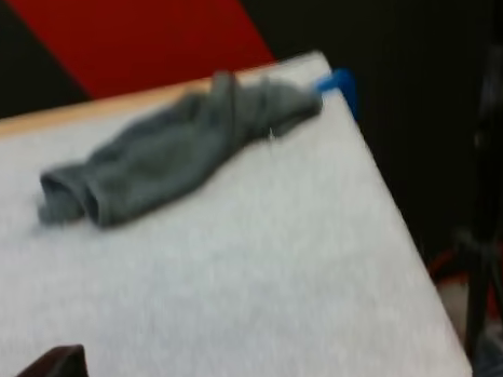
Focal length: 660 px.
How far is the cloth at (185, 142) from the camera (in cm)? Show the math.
Actual size ~ 26.6 cm
Edges: (46, 223), (288, 84)
Size in pixels = sqrt((288 - 46)**2 + (223 - 84)**2) = 279 px
Depth = focal length * actual size / size in pixels = 660 * 26.6 / 279 = 62.9 cm
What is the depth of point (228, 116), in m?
0.615
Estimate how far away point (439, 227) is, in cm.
125.6
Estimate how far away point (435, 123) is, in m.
1.102
